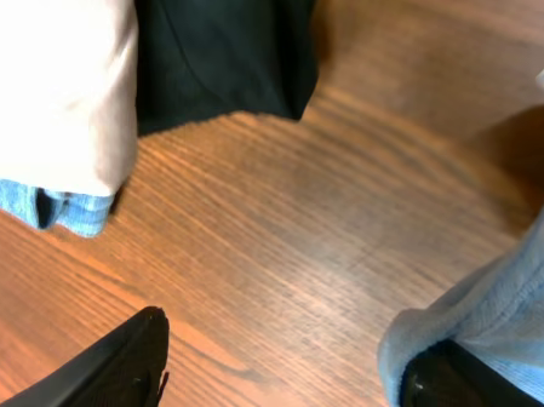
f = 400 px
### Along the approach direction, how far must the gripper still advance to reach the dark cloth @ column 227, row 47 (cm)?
Still 5.5 centimetres.

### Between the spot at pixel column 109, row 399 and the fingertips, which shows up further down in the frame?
In the frame, the spot at pixel column 109, row 399 appears further down.

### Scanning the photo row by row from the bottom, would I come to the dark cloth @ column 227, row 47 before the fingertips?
No.

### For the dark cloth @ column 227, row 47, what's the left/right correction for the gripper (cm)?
About 1.6 centimetres to the left.

